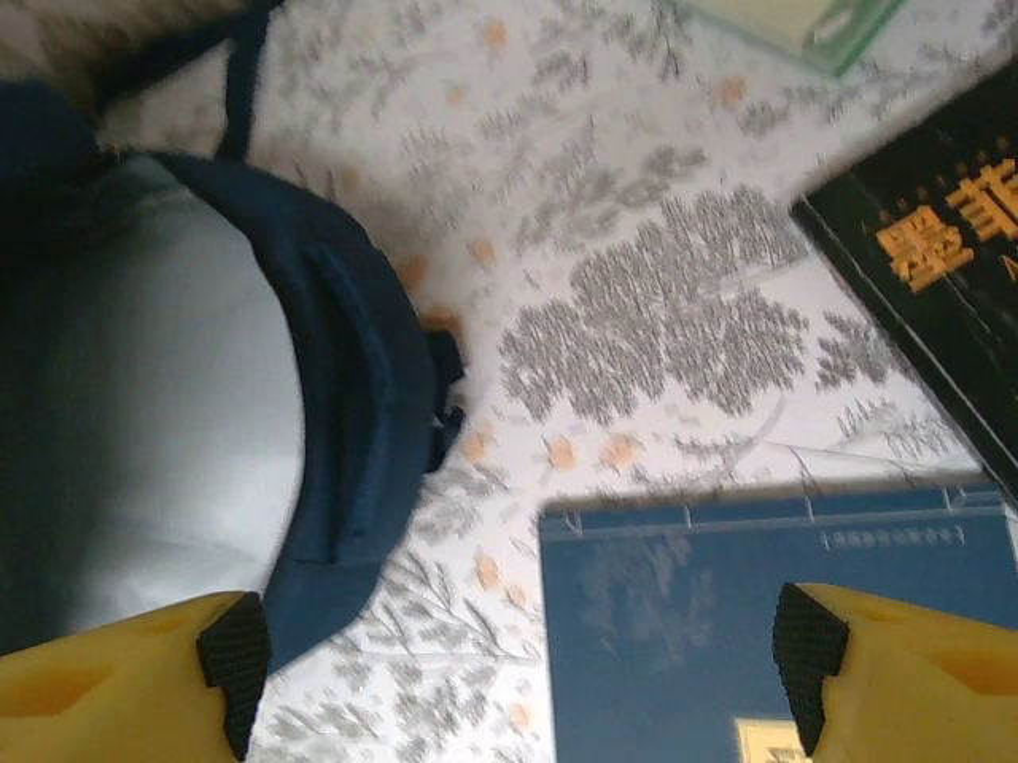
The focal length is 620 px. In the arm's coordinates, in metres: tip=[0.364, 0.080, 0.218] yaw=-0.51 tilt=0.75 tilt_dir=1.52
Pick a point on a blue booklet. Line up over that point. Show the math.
Blue booklet: pixel (659, 595)
Where the gripper would land: (685, 550)
Gap right in the image ≈ -0.013 m
Gap up in the image ≈ -0.020 m
Image right, in the arm's axes = (cos(yaw), sin(yaw)) = (cos(-0.51), sin(-0.51)) = (0.873, -0.488)
Image up, in the arm's axes = (-sin(yaw), cos(yaw)) = (0.488, 0.873)
Move = gap right × image right + gap up × image up = -0.013 × (0.873, -0.488) + (-0.020) × (0.488, 0.873) = (-0.021, -0.011) m
Goal = tip + move = (0.364, 0.080) + (-0.021, -0.011) = (0.343, 0.069) m
Length of the move = √((-0.021)² + (-0.011)²) = 0.024 m
Lined up before moving (within 0.02 m)? 0.024 ≥ 0.02, so no
